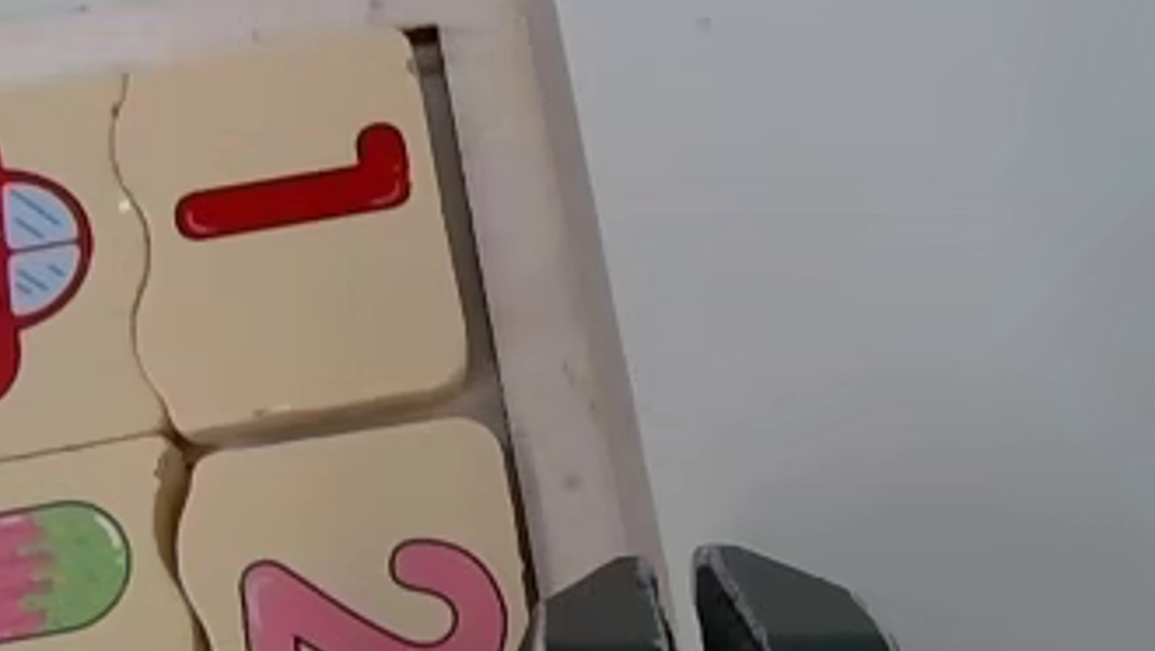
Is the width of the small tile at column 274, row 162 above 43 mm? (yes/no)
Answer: no
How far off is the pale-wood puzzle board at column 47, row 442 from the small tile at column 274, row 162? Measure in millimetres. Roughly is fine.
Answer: 31
